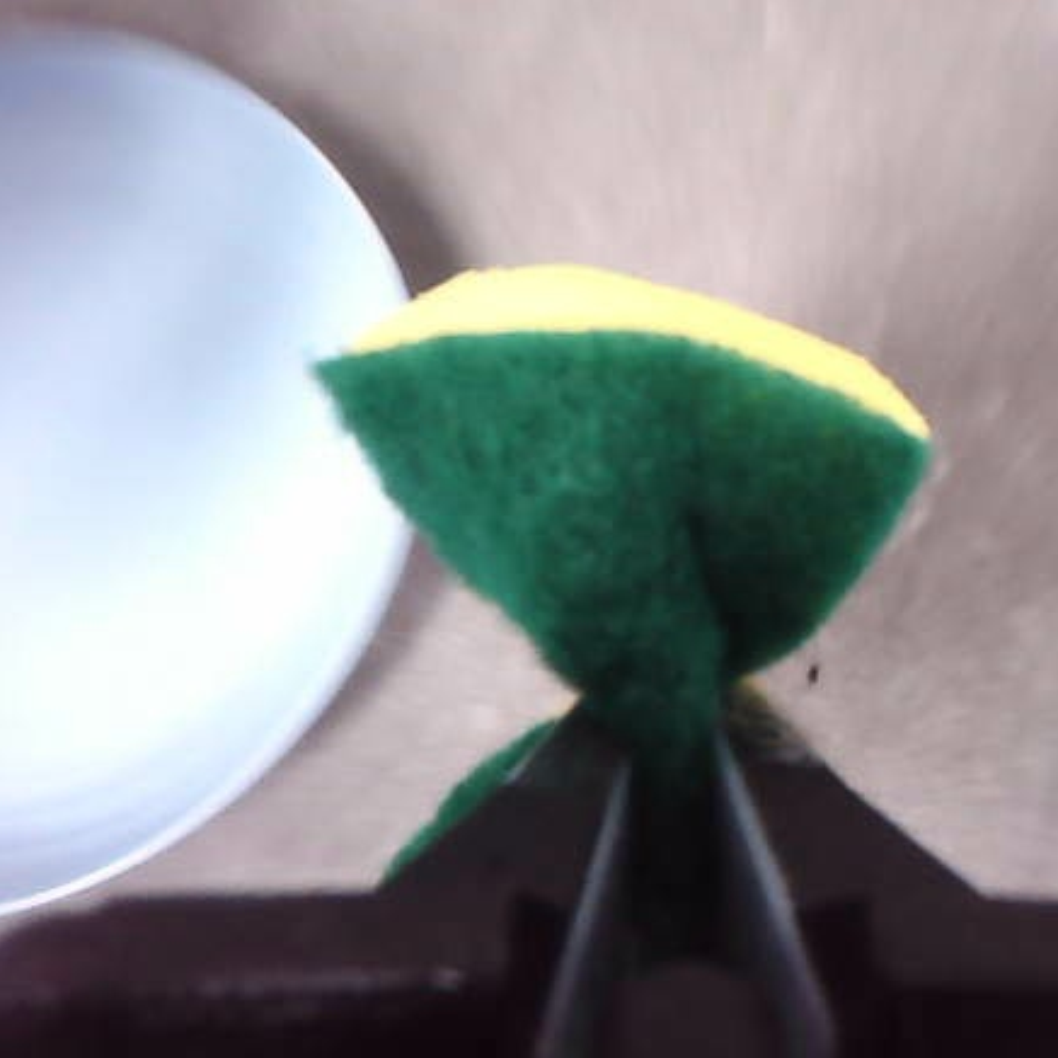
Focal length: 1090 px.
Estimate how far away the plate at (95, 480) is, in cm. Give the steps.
Physical span: about 18.9 cm
Edge pixels: (144, 42), (144, 860)
Apparent span = 860 - 42 = 818 px
Depth = focal length * physical span / apparent span = 1090 * 18.9 / 818 = 25.2 cm
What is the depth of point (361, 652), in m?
0.256
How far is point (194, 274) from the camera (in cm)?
27.3
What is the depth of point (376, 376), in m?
0.113
